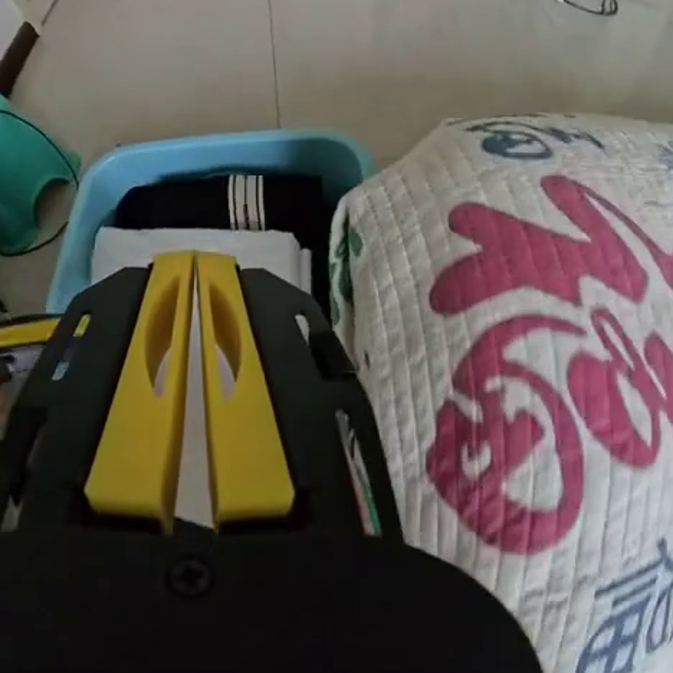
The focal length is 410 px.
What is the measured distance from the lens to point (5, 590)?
3.6cm

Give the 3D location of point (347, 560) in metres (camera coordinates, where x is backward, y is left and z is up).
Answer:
(-0.055, -0.003, -0.032)

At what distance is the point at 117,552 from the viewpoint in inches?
1.82

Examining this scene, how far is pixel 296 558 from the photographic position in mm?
54

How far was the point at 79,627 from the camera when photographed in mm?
38

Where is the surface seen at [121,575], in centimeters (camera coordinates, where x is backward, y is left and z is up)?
(-4.4, 2.5, -3.3)

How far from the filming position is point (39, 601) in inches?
1.48

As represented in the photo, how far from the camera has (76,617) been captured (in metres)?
0.038

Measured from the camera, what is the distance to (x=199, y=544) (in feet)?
0.168

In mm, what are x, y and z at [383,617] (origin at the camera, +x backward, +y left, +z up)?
(-50, -9, -38)

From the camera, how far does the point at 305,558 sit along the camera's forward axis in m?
0.054

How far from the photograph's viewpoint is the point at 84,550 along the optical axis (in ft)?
0.147
